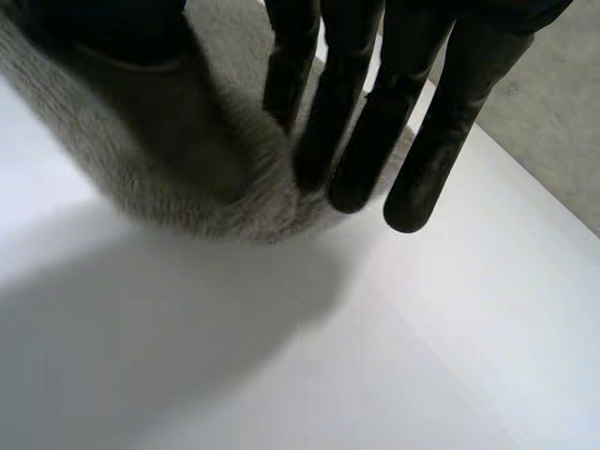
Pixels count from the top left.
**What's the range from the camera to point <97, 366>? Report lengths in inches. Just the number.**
4.1

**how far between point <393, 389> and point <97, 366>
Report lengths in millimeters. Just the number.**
113

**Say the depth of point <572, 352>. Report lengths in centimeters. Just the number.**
25.7

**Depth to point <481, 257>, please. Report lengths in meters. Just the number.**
0.278

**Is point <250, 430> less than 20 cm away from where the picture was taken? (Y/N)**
Y

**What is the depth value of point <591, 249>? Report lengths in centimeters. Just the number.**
49.8

